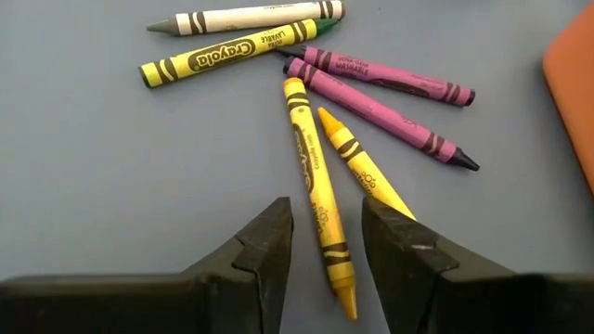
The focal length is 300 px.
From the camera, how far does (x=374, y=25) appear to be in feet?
0.500

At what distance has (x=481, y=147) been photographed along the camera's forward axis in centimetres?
13.4

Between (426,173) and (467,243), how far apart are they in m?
0.031

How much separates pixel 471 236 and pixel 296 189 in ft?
0.234

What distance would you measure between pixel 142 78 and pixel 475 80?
0.153 metres

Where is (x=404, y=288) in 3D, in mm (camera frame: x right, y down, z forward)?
(27, 30, 74)

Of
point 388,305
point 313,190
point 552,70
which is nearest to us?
point 388,305

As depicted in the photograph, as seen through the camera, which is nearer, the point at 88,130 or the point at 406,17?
the point at 88,130

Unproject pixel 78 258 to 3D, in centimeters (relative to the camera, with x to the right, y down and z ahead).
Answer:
(-6.9, 2.9, 9.5)

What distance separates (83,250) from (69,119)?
5.0cm

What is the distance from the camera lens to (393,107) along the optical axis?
0.443 ft

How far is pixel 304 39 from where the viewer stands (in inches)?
5.47

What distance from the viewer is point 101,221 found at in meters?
0.100

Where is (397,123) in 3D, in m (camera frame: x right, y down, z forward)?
(0.042, -0.018, 0.125)

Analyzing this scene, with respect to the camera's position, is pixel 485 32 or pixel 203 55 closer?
pixel 203 55

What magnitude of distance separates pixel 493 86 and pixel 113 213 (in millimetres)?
176

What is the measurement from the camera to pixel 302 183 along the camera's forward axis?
0.115 m

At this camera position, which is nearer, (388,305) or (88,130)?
(388,305)

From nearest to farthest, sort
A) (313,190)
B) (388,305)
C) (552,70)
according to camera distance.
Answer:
1. (388,305)
2. (313,190)
3. (552,70)

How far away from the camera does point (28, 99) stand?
111mm

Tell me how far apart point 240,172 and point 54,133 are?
0.224 ft

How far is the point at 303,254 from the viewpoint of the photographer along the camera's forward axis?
106 mm

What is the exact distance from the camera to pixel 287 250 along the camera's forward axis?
0.093 meters
